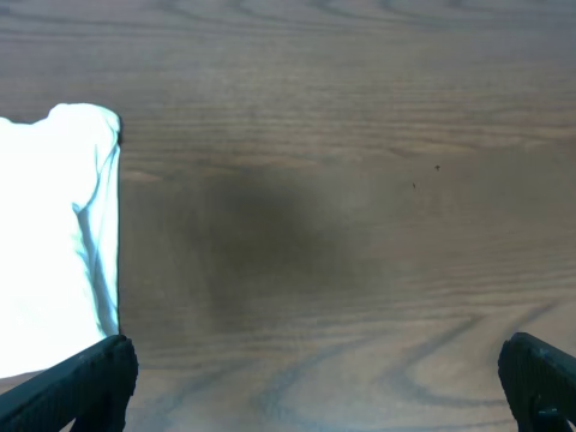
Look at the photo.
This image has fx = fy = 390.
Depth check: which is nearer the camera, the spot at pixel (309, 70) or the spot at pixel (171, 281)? spot at pixel (171, 281)
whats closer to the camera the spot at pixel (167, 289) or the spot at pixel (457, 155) spot at pixel (167, 289)
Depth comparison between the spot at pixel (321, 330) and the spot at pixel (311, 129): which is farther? spot at pixel (311, 129)
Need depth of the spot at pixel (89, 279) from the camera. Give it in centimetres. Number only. 31.8
